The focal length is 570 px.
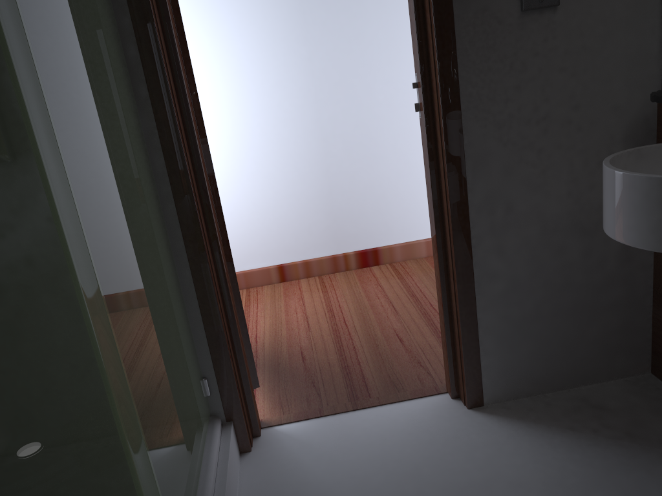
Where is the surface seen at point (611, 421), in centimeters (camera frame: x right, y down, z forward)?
(88, 55, 180)

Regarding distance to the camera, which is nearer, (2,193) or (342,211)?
(2,193)

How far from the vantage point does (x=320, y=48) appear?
309 cm

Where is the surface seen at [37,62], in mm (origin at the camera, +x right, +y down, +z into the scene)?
(-477, -302, 934)

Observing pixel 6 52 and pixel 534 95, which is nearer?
pixel 6 52

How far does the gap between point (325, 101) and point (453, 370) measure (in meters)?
1.76

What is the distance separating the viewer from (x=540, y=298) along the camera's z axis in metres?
1.88

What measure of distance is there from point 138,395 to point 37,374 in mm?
224

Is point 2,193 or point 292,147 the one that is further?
point 292,147

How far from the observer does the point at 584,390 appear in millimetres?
1975

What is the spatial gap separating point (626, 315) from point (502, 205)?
2.01ft

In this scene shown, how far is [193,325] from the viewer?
1774mm

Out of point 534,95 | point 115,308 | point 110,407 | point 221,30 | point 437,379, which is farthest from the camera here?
point 221,30

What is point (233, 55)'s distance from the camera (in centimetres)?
305

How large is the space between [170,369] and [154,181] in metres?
0.53

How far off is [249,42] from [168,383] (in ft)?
7.13

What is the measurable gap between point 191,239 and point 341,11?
6.19 ft

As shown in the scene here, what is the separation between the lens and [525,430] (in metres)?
1.82

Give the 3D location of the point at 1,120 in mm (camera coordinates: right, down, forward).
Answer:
(-491, -190, 854)

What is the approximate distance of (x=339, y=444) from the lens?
6.21 feet

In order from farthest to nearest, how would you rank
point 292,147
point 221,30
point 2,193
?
point 292,147
point 221,30
point 2,193

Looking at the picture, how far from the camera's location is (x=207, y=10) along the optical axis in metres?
2.97

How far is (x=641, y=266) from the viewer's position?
74.3 inches
